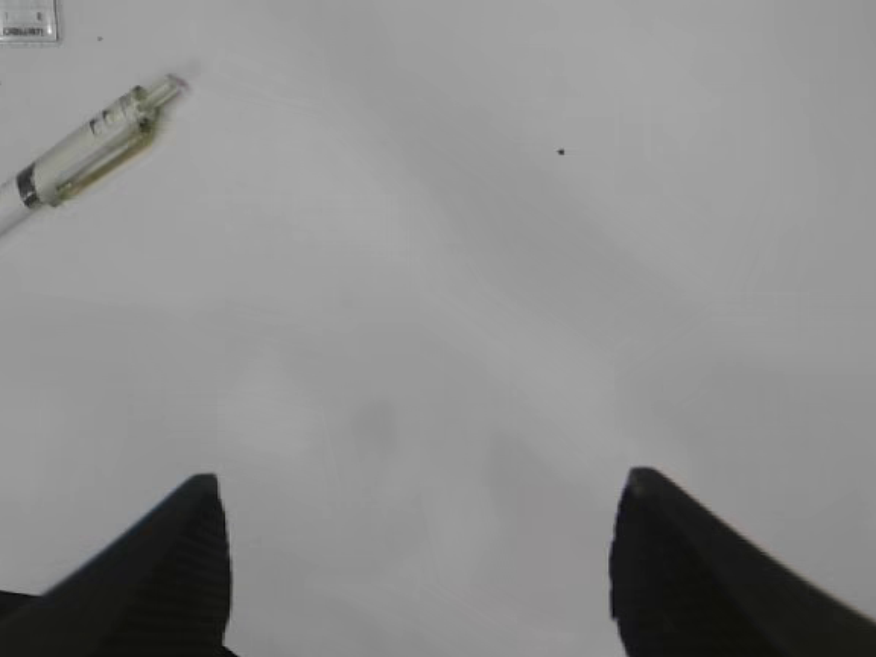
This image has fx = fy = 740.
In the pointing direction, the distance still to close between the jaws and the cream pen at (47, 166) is 6in.
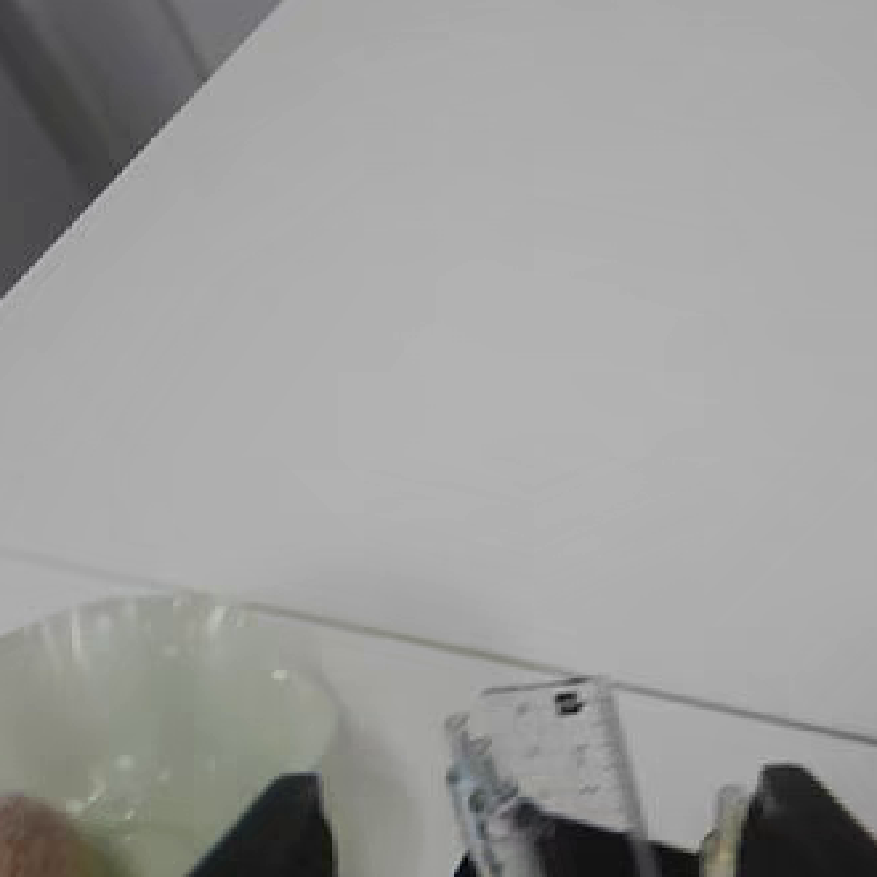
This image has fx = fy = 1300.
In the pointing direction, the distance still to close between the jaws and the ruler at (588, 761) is 5in.
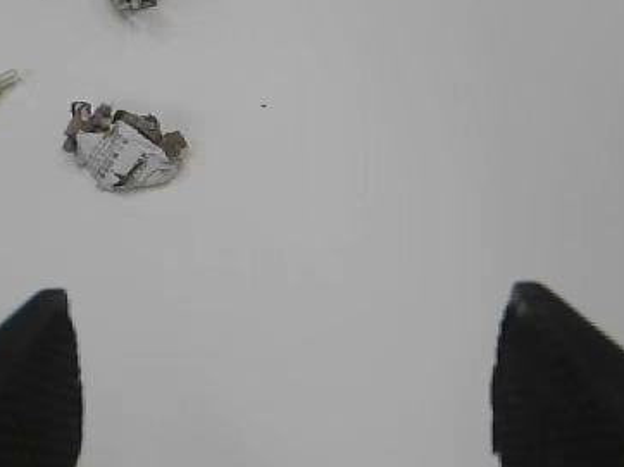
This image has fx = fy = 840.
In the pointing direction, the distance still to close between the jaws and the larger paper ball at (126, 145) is 10in.
